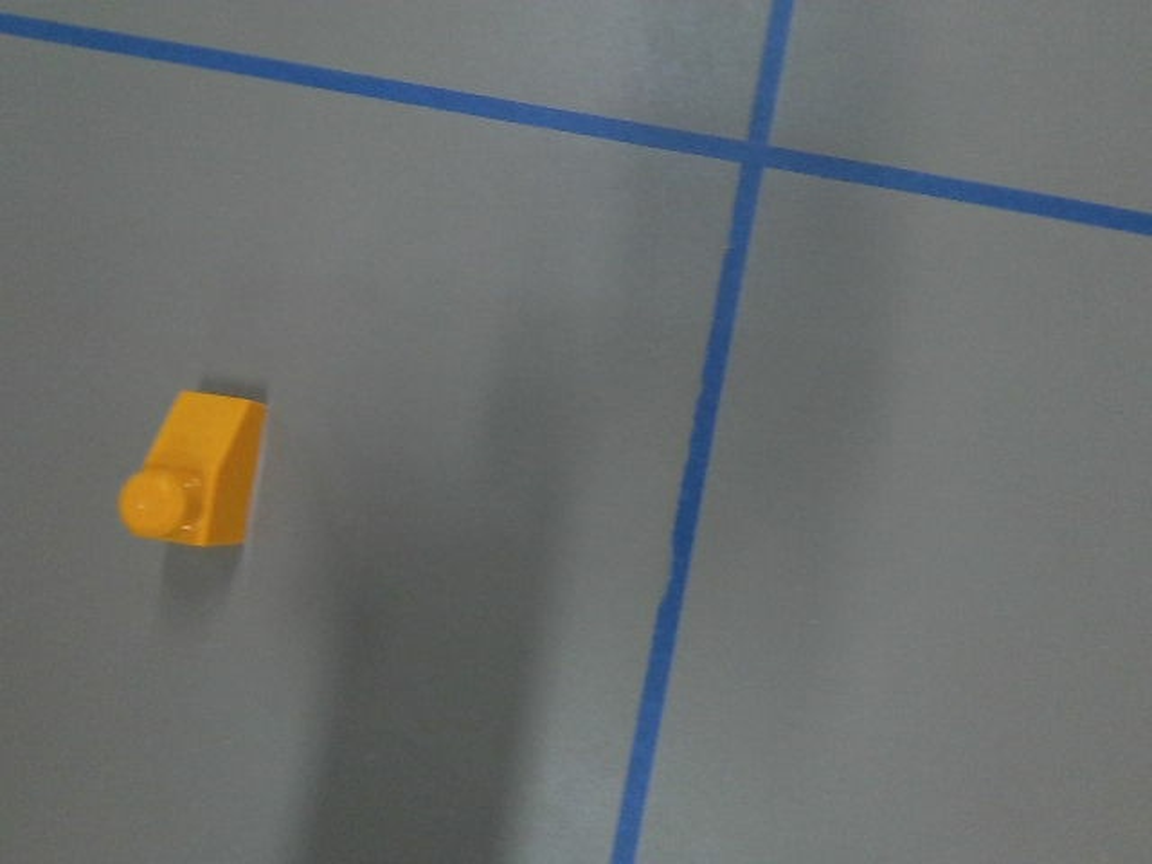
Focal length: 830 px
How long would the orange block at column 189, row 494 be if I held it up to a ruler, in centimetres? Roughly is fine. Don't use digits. seven centimetres
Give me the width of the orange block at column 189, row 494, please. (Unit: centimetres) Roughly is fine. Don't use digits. four centimetres
